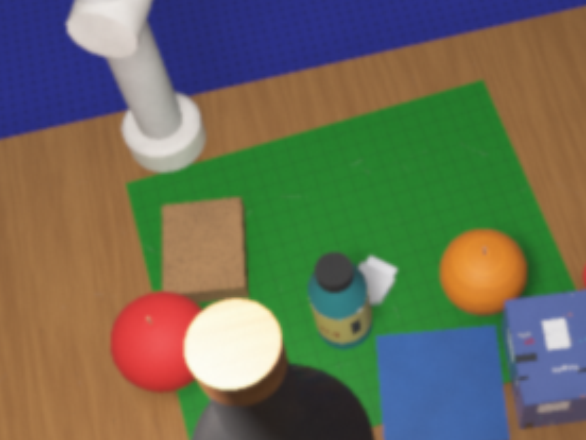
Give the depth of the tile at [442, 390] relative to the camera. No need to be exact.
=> 90 centimetres
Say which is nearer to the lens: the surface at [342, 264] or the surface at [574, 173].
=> the surface at [342, 264]
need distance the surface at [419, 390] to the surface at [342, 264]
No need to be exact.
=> 13 centimetres
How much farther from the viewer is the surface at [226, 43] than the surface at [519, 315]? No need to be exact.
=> 119 centimetres
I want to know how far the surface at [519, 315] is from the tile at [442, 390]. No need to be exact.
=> 9 centimetres
